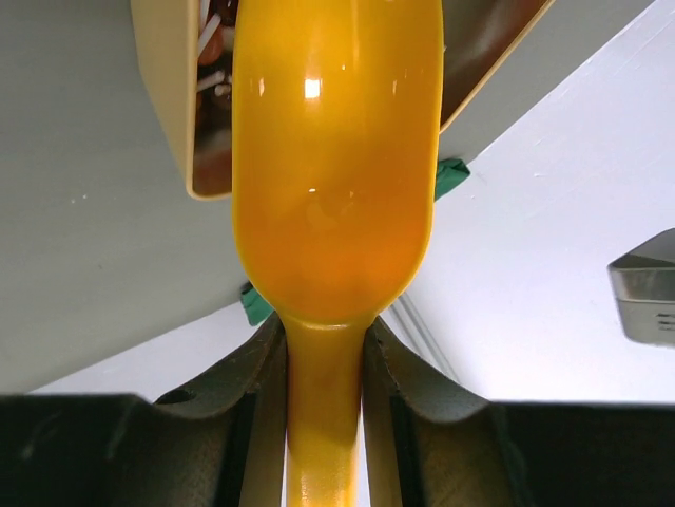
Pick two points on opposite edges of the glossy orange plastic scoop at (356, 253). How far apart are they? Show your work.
Real size ≈ 5.2 cm
Opposite edges: (238, 253), (425, 253)
Size in pixels = 425 - 238 = 187 px
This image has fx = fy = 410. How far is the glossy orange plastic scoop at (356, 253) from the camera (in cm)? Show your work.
Distance = focal length · real size / size in pixels = 410 · 5.2 / 187 = 11.4 cm
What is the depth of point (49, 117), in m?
0.140
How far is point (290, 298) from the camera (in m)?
0.112
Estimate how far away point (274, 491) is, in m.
0.088
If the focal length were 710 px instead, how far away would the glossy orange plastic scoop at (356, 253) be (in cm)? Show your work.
Distance = focal length · real size / size in pixels = 710 · 5.2 / 187 = 19.7 cm
